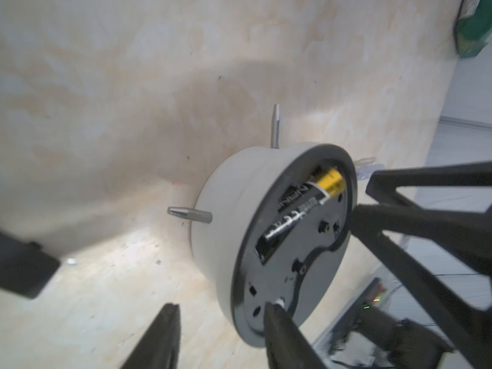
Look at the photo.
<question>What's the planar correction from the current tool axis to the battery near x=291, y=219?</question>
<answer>3.7 centimetres right, 2.6 centimetres up.</answer>
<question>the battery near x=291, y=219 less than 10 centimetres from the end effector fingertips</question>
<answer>Yes.</answer>
